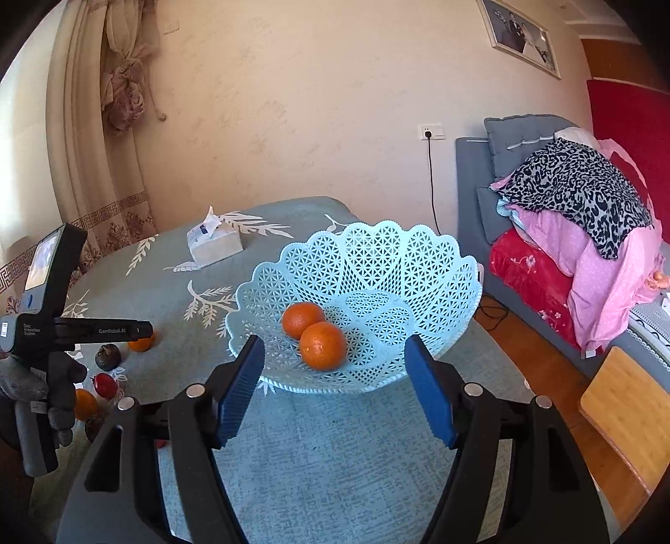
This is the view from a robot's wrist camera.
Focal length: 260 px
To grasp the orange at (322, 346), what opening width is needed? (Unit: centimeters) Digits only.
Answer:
3.7
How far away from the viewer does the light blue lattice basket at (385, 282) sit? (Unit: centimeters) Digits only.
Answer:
28.0
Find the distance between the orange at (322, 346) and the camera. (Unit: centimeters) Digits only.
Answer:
18.8
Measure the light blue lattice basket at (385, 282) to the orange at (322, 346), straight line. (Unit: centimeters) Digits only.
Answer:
12.2
